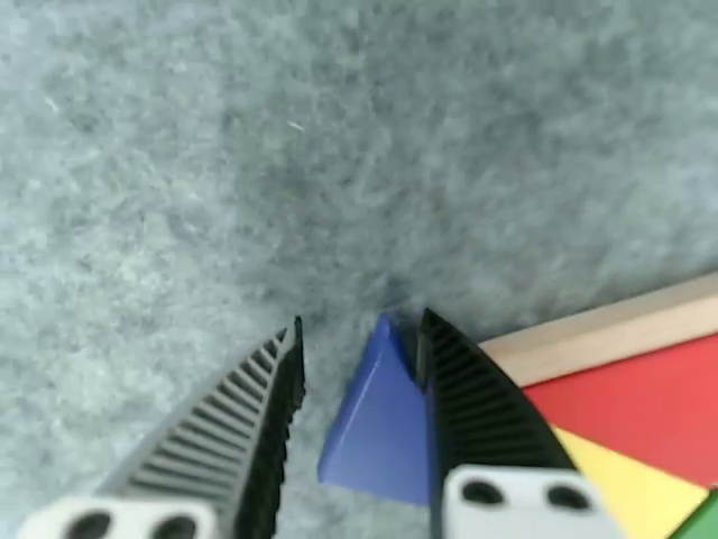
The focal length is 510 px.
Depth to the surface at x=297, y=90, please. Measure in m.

About 0.106 m.

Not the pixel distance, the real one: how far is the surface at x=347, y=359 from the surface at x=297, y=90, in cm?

About 6.5 cm.

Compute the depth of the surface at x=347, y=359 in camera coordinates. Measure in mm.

About 129 mm.

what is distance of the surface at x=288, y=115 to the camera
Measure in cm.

About 10.7 cm.

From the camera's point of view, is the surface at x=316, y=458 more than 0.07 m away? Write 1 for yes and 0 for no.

1

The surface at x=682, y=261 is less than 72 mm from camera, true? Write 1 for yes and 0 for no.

0

